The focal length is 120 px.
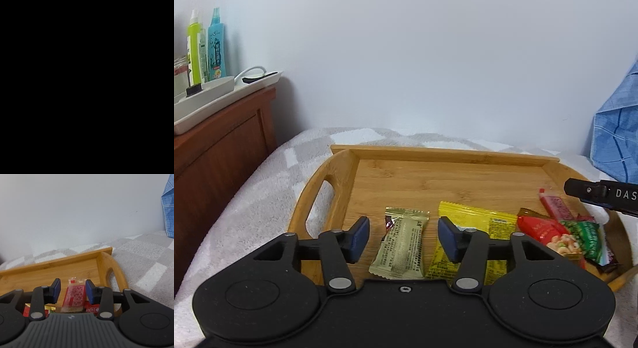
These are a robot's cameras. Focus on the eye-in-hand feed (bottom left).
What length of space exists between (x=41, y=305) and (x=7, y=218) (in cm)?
48.6

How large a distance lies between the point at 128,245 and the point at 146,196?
7.94 inches

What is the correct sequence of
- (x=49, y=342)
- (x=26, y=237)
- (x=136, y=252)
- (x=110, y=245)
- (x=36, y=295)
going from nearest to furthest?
(x=49, y=342) → (x=36, y=295) → (x=136, y=252) → (x=110, y=245) → (x=26, y=237)

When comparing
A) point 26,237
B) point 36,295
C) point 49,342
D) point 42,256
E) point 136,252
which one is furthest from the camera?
point 26,237

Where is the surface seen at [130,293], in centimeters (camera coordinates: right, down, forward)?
(3.5, 2.6, 8.9)

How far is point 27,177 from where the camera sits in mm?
305

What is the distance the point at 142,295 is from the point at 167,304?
111mm

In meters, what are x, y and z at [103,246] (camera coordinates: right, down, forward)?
(0.054, -0.044, 0.374)

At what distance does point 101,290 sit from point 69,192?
1.181 feet

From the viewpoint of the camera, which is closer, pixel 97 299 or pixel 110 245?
pixel 97 299

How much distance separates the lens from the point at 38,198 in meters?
0.35

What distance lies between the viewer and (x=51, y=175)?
0.31 m

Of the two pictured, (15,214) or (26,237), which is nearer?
(15,214)

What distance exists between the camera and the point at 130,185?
325 mm

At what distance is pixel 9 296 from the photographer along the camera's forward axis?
74 mm

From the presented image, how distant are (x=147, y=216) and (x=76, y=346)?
1.511 feet

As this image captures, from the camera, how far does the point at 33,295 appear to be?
7.8 cm

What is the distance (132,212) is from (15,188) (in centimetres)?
44.4

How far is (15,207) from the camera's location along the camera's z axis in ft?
1.20

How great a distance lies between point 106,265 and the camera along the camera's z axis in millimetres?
220

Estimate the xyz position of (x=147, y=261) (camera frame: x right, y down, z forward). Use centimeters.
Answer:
(13.6, 0.3, 24.5)

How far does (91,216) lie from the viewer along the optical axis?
39.5cm

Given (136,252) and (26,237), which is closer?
(136,252)
